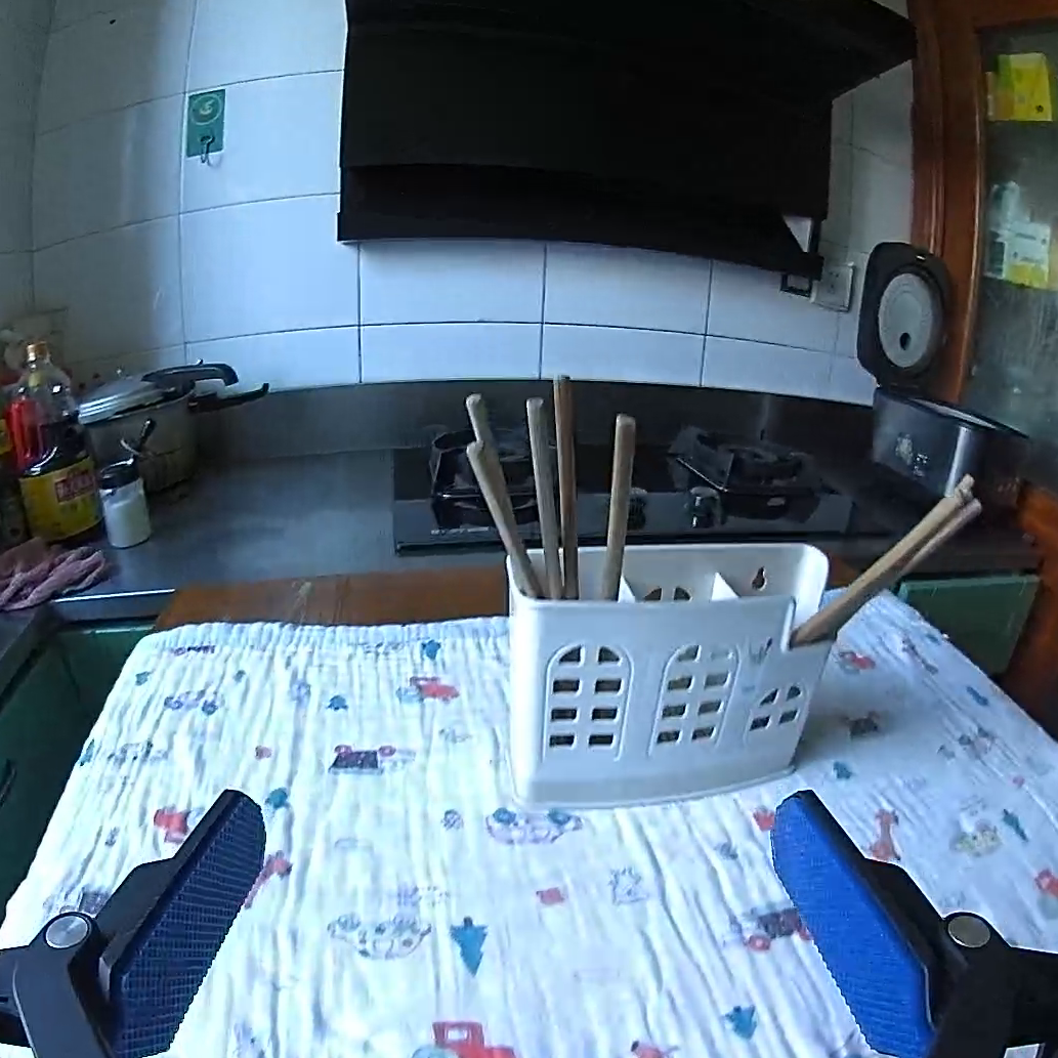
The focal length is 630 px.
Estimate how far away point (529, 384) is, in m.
1.114
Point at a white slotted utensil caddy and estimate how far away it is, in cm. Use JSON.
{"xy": [674, 689], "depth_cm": 33.8}
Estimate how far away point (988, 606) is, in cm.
86.0
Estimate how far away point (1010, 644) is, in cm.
92.5
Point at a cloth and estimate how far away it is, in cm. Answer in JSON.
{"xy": [31, 574], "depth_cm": 59.2}
